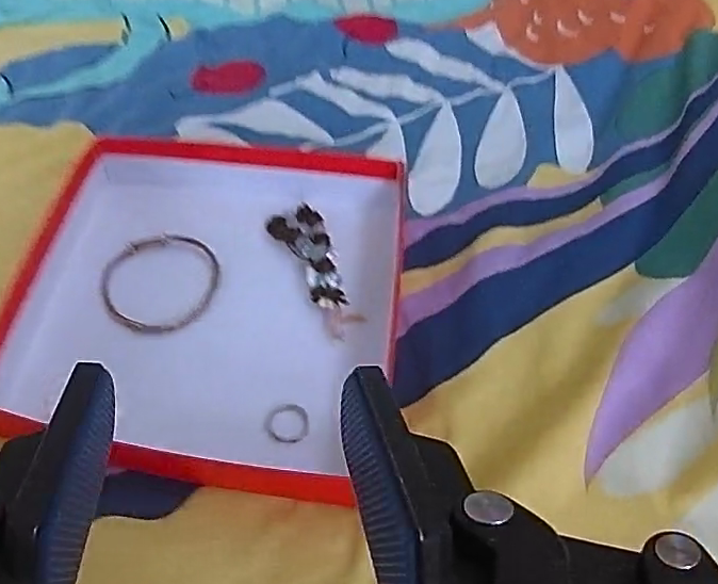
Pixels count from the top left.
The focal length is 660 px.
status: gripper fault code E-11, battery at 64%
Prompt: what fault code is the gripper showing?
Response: the gripper is showing fault code E-11.

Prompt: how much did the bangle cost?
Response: can't tell from the photo

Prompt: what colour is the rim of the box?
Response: red

Prompt: Let me know whether the red box at (213, 469) is farther from the camera than 20 cm. Yes or no?
Response: yes

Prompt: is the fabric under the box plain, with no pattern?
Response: no, it's got a colourful pattern

